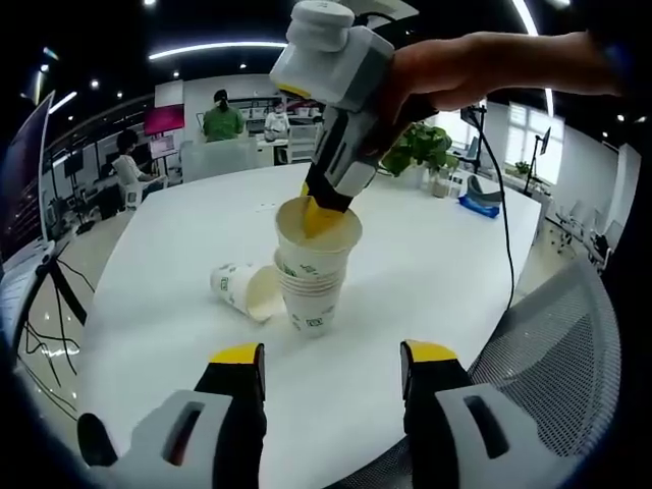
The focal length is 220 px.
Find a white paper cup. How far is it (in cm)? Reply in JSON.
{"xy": [316, 257], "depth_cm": 17.2}
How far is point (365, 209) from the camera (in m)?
0.608
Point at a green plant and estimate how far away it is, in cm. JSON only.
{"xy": [424, 145], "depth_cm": 71.5}
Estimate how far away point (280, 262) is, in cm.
20.0
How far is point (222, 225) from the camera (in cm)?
49.1
